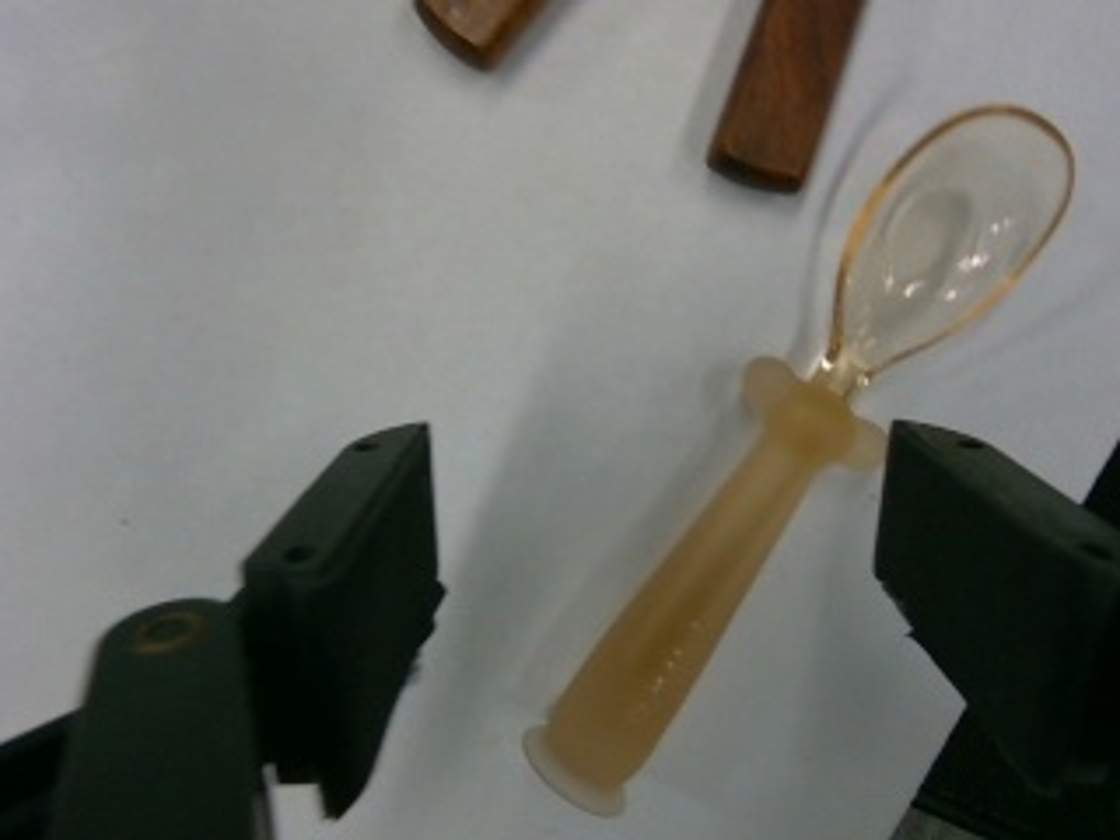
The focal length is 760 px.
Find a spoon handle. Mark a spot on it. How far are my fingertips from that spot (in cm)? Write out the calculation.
Where the fingertips would meet: at (662, 471), depth ≈ 11.4 cm
Spoon handle: at (617, 708), depth ≈ 13.2 cm
Ahead = object depth - fingertip depth = 13.2 - 11.4 = 1.8 cm
Right of the fingertips ≈ -0.6 cm
Down from the fingertips ≈ 4.3 cm
Straight-line distance = sqrt(ahead^2 + right^2 + down^2) = sqrt(1.8^2 + (-0.6)^2 + 4.3^2) = 4.7 cm
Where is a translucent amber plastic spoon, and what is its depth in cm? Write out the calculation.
Pixel: (967, 201)
Edge pixels: (540, 773), (1035, 116)
Apparent size = sqrt((1035 - 540)^2 + (773 - 116)^2) = 823 px
True size ≈ 14.4 cm
Depth = focal length * true size / apparent size = 760 * 14.4 / 823 = 13.3 cm
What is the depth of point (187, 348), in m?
0.131
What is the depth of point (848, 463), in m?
0.134
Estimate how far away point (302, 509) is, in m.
0.075
